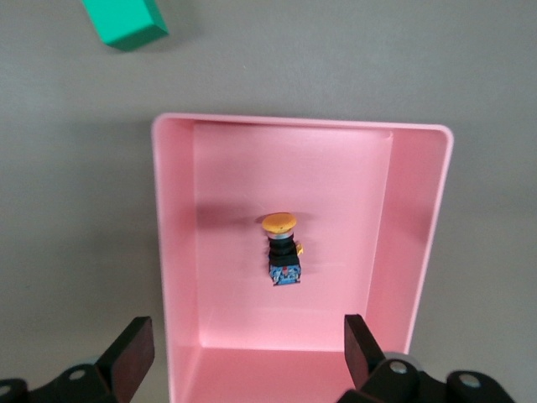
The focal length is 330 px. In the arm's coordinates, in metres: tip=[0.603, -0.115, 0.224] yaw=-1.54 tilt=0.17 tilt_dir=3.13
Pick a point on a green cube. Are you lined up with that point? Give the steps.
Green cube: pixel (127, 24)
Where the gripper would land: (260, 197)
Offset right in the image ~ -0.116 m
Offset up in the image ~ 0.177 m
Image right, in the arm's axes = (cos(yaw), sin(yaw)) = (cos(-1.54), sin(-1.54)) = (0.031, -1.000)
Image up, in the arm's axes = (-sin(yaw), cos(yaw)) = (1.000, 0.031)
Move = offset right * image right + offset up * image up = -0.116 * (0.031, -1.000) + 0.177 * (1.000, 0.031) = (0.173, 0.121) m
Target = tip + move = (0.603, -0.115) + (0.173, 0.121) = (0.776, 0.006) m
Distance to move = sqrt(0.173**2 + 0.121**2) = 0.211 m
Lined up (within 0.02 m)? 0.211 >= 0.02, so no
